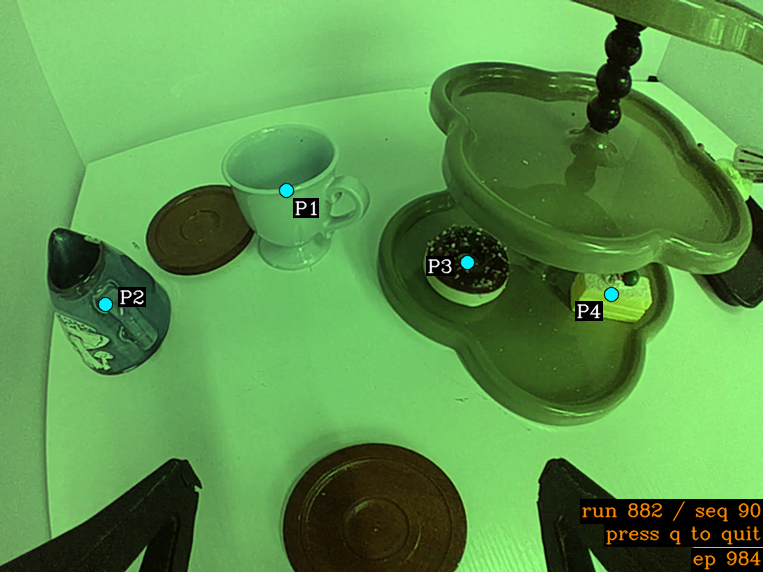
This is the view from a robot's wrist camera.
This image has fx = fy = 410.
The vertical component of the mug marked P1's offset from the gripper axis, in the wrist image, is 3 cm up.
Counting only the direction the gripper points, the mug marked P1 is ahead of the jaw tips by 20 cm.
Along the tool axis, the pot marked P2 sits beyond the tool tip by 14 cm.
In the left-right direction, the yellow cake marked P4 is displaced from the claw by 19 cm right.
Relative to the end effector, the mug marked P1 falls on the left.
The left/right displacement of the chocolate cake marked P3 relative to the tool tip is 7 cm right.
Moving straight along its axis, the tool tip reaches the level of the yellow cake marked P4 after 19 cm.
